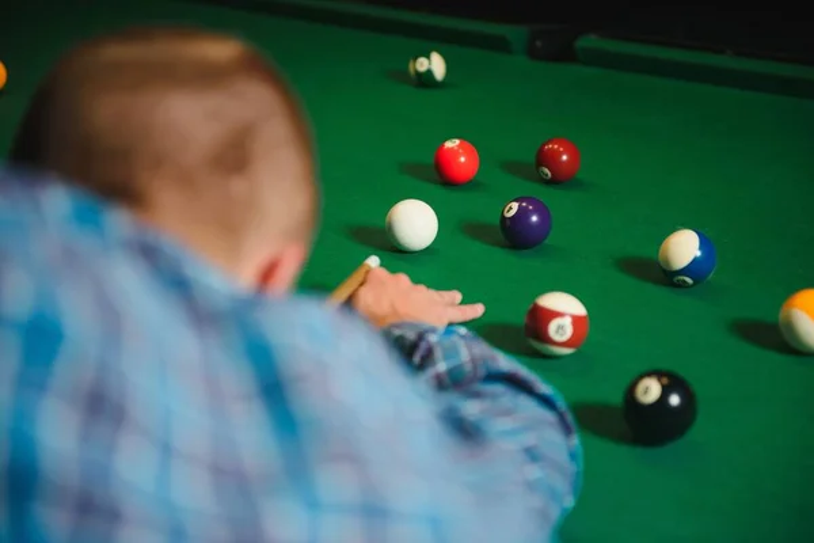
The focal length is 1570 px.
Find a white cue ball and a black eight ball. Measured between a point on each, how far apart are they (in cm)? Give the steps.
White cue ball: at (411, 226), depth ~ 160.2 cm
Black eight ball: at (660, 407), depth ~ 127.4 cm
Difference in the image plane ~ 25.5 cm
Depth difference = 160.2 - 127.4 = 32.8 cm
Total distance = sqrt(difference in the image plane**2 + depth difference**2) = sqrt(25.5**2 + 32.8**2) = 41.5 cm
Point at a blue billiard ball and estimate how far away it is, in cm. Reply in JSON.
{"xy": [687, 257], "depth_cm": 152.1}
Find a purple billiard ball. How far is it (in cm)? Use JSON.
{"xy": [525, 221], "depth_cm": 160.1}
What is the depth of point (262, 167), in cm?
100.0
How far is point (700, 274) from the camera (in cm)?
153.6
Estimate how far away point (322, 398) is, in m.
0.936
